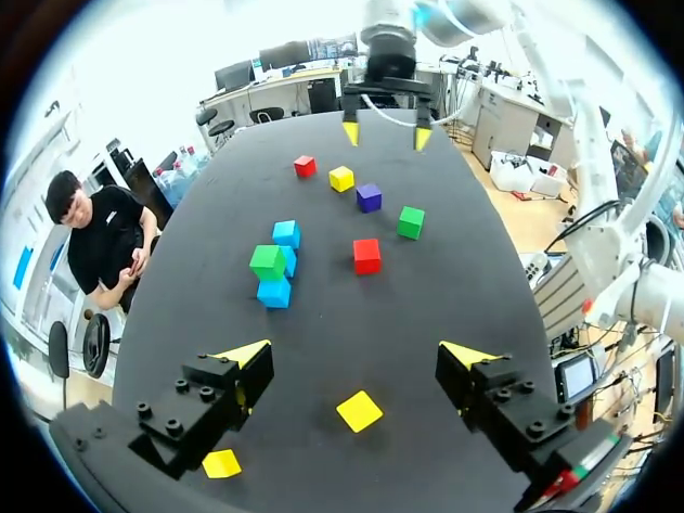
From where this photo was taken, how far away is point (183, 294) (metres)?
Approximately 0.298 metres.
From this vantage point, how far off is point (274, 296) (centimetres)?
Approximately 24.8 centimetres.
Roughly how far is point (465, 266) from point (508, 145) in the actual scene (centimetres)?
Approximately 193.2 centimetres.
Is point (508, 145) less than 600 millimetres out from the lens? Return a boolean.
False
